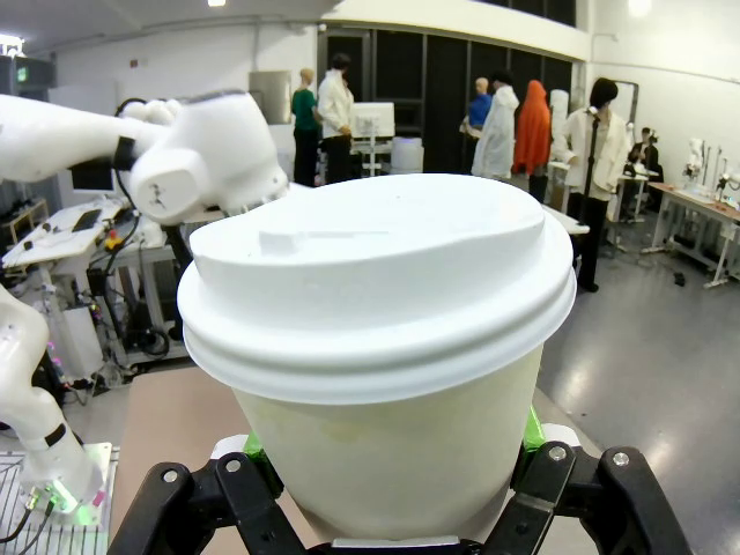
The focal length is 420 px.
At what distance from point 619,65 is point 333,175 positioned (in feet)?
19.351

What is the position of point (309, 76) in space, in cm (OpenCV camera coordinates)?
(-69.1, -239.1, 436.7)

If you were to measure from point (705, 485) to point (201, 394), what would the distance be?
2.199 m

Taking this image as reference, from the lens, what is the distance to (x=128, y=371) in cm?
216.2

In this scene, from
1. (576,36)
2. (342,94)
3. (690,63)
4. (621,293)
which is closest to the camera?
(621,293)

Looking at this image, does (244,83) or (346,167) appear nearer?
(346,167)

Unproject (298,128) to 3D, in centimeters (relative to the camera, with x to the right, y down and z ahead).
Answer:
(-79.5, -176.5, 445.0)

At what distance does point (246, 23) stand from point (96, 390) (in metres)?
5.362

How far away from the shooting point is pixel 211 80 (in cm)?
528.3

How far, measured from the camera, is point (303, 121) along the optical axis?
439.5 cm

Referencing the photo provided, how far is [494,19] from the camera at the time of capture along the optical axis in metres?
5.831

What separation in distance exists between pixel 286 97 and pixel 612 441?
5.870m

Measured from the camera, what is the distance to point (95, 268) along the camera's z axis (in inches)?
71.20

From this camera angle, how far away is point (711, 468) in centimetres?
147.8

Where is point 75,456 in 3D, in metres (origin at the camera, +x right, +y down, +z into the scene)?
(-0.588, 0.339, 0.647)

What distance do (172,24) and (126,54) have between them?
79.6 centimetres

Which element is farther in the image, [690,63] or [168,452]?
[690,63]

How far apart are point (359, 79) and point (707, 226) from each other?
527.6 centimetres

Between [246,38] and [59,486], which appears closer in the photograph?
[59,486]

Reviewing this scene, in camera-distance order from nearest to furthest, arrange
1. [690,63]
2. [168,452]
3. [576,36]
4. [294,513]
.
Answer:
[294,513] < [168,452] < [690,63] < [576,36]

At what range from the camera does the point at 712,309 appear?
2929mm

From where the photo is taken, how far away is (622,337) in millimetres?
2605

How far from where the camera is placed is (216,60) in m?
5.187
